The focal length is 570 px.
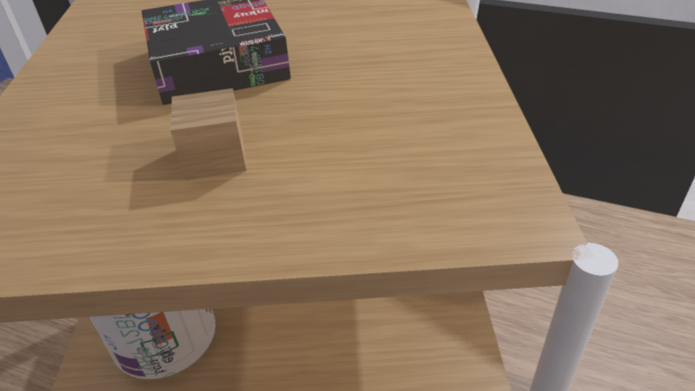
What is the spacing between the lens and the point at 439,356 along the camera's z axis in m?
0.385

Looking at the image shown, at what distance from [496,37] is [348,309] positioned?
21.02 inches

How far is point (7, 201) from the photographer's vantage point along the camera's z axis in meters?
0.269

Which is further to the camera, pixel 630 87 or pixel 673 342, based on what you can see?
pixel 630 87

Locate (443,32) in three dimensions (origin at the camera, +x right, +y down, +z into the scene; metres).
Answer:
(0.064, -0.109, 0.381)

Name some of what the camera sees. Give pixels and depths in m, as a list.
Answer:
- box (215,45): 0.318 m
- block (207,134): 0.261 m

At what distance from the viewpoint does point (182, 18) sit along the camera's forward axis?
34.7 cm

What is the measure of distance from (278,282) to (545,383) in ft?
0.474

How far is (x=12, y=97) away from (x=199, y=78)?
0.115m

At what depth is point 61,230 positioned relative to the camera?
0.252m

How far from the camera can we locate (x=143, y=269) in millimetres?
233

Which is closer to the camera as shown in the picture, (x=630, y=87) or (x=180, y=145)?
(x=180, y=145)

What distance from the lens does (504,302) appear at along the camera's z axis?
0.639 metres

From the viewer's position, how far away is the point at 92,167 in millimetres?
286

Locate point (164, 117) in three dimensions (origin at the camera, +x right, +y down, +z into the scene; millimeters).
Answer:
(-101, -43, 317)

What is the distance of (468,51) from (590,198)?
64.1 centimetres

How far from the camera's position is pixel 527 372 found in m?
0.573
